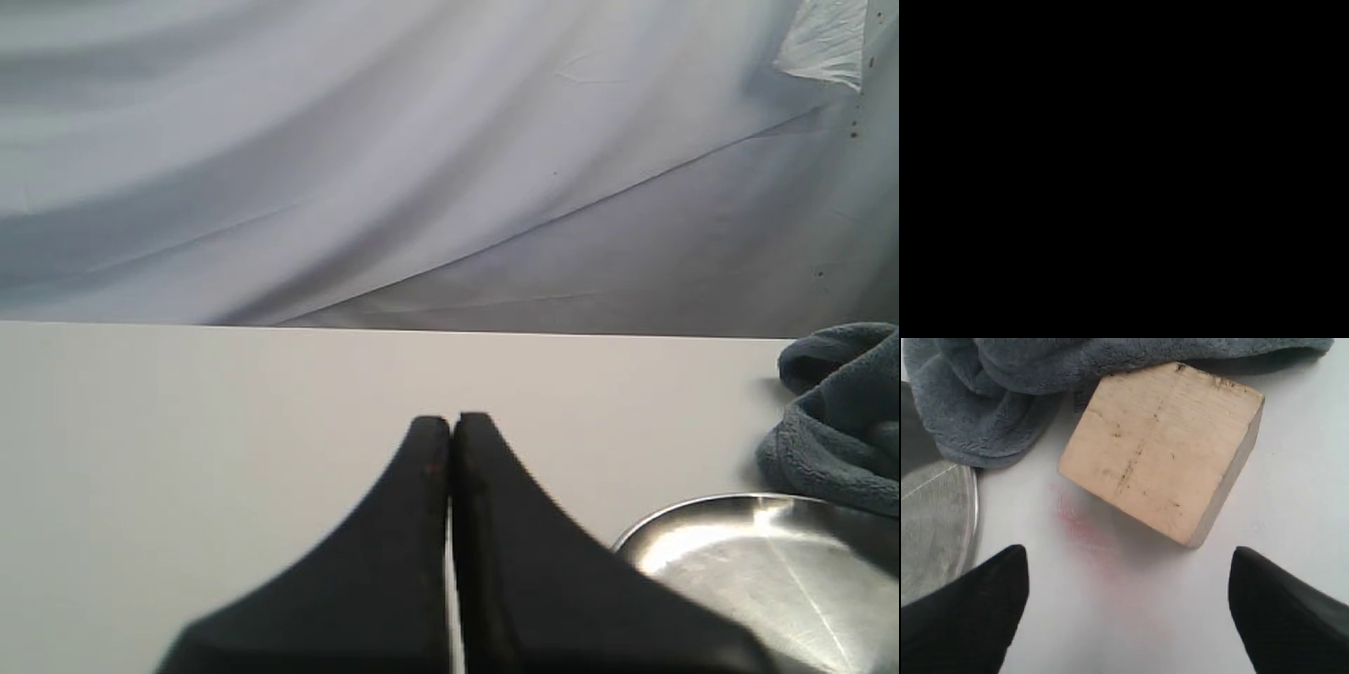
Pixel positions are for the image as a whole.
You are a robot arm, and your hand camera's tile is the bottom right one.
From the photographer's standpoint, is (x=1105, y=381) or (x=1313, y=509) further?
(x=1313, y=509)

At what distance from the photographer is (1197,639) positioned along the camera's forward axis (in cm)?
22.5

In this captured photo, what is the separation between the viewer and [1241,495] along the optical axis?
9.17 inches

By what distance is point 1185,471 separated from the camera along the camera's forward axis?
16.0 centimetres

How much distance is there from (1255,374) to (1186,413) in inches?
4.23

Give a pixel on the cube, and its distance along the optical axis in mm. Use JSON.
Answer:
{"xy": [1159, 450], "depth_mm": 166}

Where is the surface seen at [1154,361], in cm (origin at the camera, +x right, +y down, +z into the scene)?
(1.5, -6.5, 17.1)

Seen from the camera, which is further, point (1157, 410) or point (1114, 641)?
point (1114, 641)

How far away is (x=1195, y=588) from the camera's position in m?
0.23

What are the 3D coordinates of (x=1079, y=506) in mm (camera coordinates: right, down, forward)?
(-35, 11, 266)

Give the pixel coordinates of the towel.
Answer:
[1006,393]

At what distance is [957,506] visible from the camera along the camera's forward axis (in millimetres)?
294

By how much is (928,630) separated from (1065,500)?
0.679ft

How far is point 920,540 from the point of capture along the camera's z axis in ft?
0.99

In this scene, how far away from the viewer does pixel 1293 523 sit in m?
0.22

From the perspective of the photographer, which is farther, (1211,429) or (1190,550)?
(1190,550)

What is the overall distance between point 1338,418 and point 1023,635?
10.49 inches

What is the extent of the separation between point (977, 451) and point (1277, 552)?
0.734ft

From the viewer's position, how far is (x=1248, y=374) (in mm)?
242
